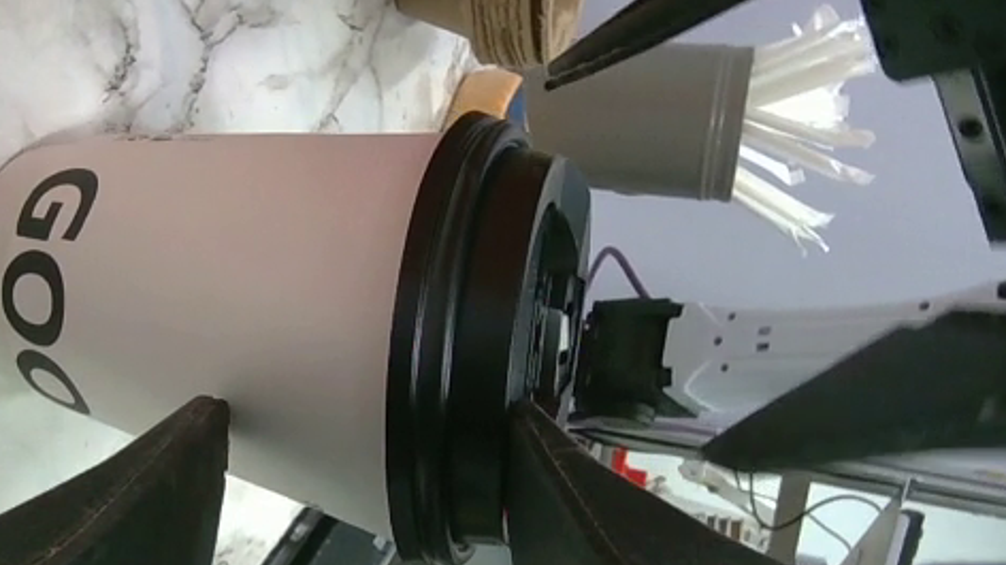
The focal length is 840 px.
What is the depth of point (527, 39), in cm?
34.7
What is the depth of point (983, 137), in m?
0.18
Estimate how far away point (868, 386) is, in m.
0.18
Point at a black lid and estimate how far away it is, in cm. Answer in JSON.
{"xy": [497, 244], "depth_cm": 13.5}
